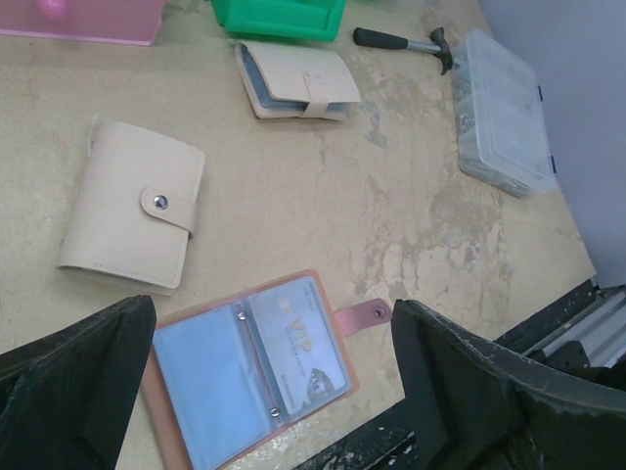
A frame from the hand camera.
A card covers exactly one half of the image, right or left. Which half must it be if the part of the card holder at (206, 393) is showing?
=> right
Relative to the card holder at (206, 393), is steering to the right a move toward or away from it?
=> away from
